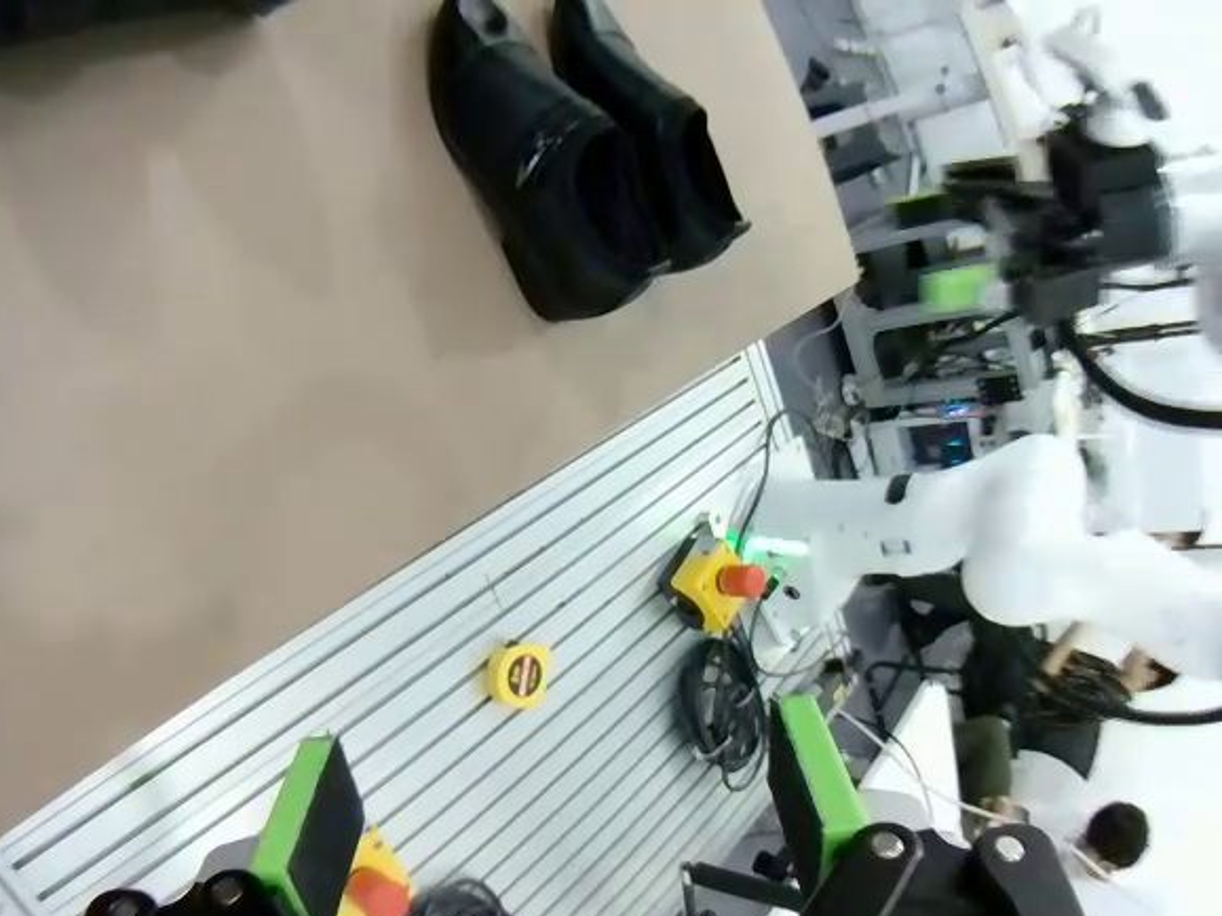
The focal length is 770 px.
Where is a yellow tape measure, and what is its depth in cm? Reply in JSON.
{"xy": [516, 674], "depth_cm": 68.8}
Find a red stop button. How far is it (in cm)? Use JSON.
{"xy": [729, 581], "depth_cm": 79.8}
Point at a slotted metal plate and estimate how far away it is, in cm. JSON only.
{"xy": [568, 615], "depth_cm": 75.4}
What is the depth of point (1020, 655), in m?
2.401
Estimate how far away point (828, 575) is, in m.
0.881
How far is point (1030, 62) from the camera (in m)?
1.913
